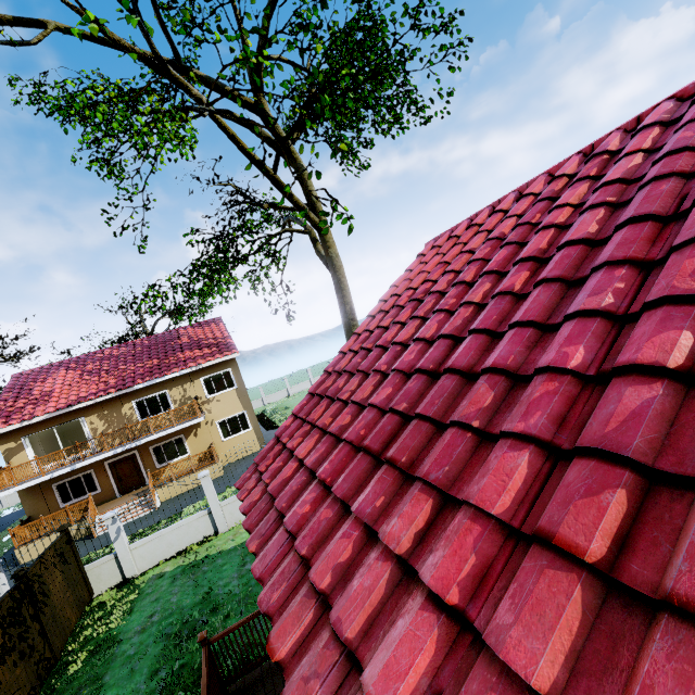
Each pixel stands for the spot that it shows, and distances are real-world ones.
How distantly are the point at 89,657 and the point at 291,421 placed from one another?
8.73 meters

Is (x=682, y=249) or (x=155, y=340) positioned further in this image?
(x=155, y=340)

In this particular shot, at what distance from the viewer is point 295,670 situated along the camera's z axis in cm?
223

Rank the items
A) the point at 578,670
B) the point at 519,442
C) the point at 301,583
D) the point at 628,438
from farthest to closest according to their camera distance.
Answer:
the point at 301,583, the point at 519,442, the point at 628,438, the point at 578,670

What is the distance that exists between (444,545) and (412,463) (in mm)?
865

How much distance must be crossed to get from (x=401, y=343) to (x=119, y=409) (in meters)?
22.0

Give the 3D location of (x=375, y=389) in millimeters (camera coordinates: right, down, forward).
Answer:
(351, 529, 4398)

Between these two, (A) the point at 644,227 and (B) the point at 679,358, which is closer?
(B) the point at 679,358

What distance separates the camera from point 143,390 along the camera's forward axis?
21.4 m

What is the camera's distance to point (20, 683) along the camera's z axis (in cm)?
761

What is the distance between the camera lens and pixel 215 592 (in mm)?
9531

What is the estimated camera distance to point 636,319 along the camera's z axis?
83.0 inches

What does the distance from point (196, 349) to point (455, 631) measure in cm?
2442

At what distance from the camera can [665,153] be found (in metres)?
2.90

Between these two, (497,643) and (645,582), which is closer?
(645,582)

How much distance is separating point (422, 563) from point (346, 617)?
0.57 m

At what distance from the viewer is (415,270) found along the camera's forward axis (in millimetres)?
6801

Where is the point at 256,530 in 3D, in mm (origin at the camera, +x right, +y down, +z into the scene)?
(-1030, 2080, 3949)

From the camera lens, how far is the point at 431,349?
148 inches

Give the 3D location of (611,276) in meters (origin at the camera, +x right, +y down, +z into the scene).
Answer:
(1.83, -0.49, 2.40)

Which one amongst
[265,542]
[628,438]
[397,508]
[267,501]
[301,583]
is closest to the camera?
[628,438]

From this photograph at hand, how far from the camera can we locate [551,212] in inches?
153

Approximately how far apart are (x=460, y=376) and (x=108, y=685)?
34.5ft
